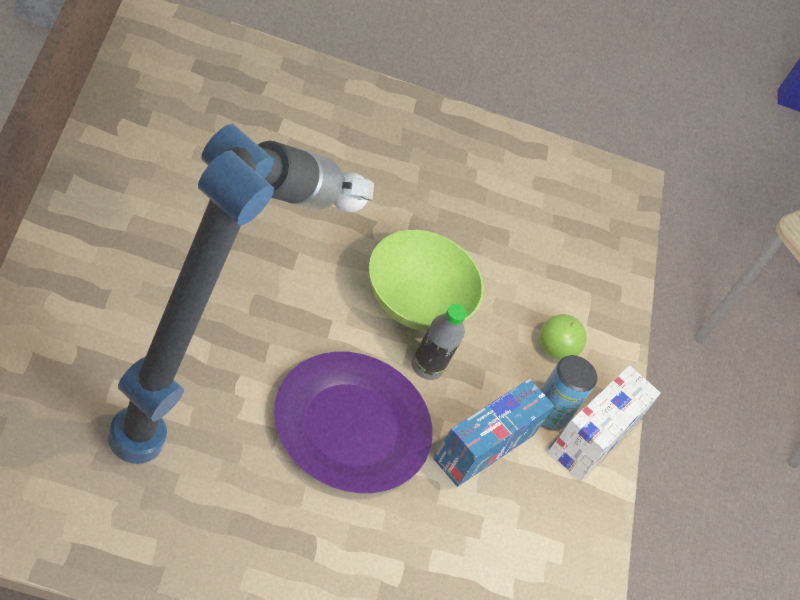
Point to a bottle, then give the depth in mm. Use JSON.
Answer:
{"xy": [440, 343], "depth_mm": 2264}

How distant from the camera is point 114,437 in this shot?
6.851 ft

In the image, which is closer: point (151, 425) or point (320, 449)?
point (151, 425)

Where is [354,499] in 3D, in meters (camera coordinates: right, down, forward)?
(-0.066, 0.290, 2.179)

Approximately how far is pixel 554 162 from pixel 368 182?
0.756 m

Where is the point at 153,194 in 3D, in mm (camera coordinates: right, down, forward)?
(-395, -169, 2398)

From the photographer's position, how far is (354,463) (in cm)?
221.0

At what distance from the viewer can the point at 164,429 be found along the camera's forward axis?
211.6 cm

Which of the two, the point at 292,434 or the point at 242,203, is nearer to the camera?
the point at 242,203

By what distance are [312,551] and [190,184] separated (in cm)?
66.6

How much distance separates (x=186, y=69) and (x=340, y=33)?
145.6 centimetres

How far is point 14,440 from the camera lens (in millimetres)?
2078

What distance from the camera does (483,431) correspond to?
7.221 ft

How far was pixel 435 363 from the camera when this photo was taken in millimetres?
2304

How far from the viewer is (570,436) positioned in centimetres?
227.2

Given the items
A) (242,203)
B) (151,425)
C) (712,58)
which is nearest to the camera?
(242,203)

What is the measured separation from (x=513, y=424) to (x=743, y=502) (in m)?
1.416

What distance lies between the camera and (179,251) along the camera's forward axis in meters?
2.347
